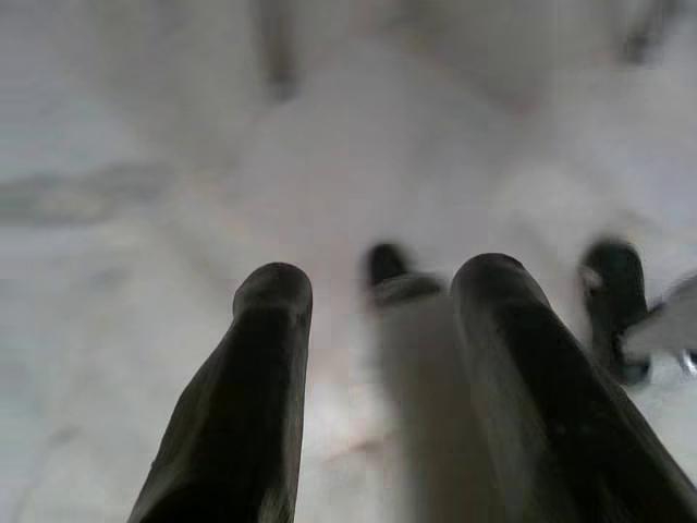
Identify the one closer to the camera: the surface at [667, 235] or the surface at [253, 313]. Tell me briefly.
The surface at [253, 313] is the nearer one.
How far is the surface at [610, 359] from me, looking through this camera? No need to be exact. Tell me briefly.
Looks like 0.55 meters.
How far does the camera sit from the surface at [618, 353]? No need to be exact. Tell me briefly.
Estimated at 0.54 meters.
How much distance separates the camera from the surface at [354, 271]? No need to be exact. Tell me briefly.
0.58 meters or so.
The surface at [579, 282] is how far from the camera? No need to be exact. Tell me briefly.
About 0.57 meters.
